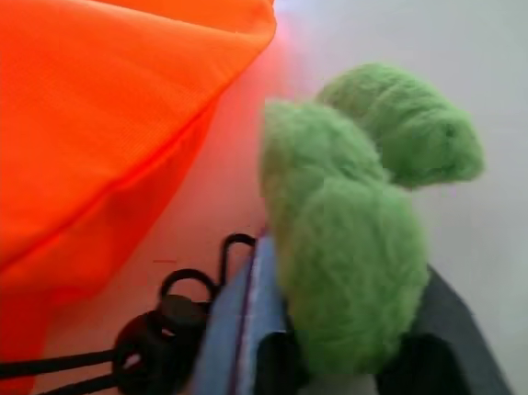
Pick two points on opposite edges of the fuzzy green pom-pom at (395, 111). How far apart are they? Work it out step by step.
True size ~ 3.1 cm
Edges: (356, 69), (460, 180)
Size in pixels = sqrt((460 - 356)**2 + (180 - 69)**2) = 152 px
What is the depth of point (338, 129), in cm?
6.3
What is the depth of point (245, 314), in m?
0.063
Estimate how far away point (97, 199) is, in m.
0.082
